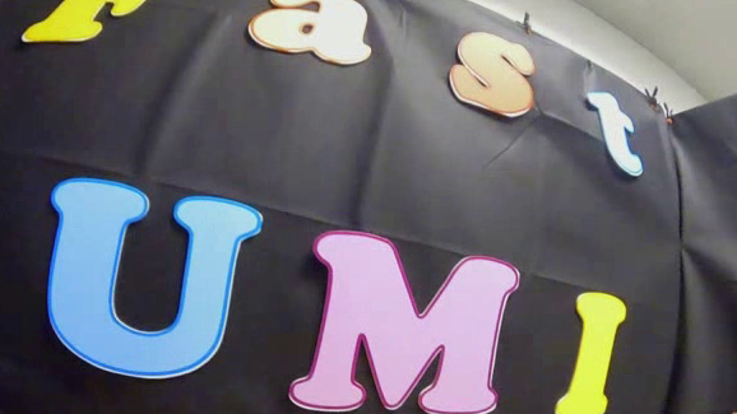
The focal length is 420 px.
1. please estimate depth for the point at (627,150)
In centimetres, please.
94.0cm.
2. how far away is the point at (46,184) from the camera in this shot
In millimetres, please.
534mm.
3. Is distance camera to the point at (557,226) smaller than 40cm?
No.
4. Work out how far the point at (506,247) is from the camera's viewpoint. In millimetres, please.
722mm.
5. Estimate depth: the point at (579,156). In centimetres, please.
86.4cm.
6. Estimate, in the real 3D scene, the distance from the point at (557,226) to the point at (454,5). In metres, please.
0.673m.
